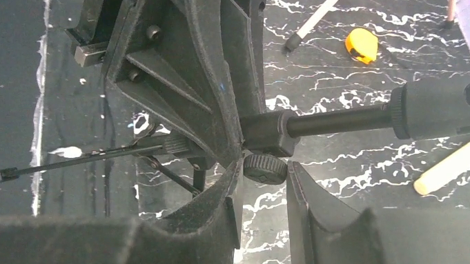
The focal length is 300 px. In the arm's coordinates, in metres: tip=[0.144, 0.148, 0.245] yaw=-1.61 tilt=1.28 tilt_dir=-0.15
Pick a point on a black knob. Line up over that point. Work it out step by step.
Black knob: pixel (264, 167)
Where the gripper would land: (266, 167)
Gap right in the picture ~ -0.004 m
Gap up in the picture ~ -0.003 m
Picture right, in the arm's axes = (cos(yaw), sin(yaw)) = (cos(-1.61), sin(-1.61)) = (-0.039, -0.999)
Picture up, in the arm's axes = (-sin(yaw), cos(yaw)) = (0.999, -0.039)
Move = gap right * picture right + gap up * picture up = -0.004 * (-0.039, -0.999) + (-0.003) * (0.999, -0.039) = (-0.003, 0.004) m
Target = tip + move = (0.144, 0.148) + (-0.003, 0.004) = (0.141, 0.152) m
Length of the move = sqrt((-0.003)**2 + 0.004**2) = 0.005 m
Lined up to begin with (within 0.02 m)? 0.005 < 0.02, so yes
